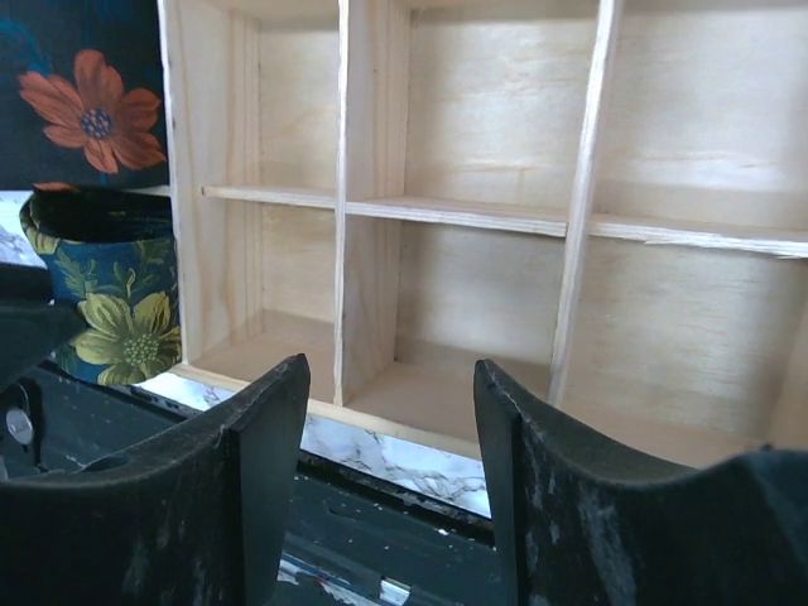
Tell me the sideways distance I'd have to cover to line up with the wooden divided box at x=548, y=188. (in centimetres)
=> right 6
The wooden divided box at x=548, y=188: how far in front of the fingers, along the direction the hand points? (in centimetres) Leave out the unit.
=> 7
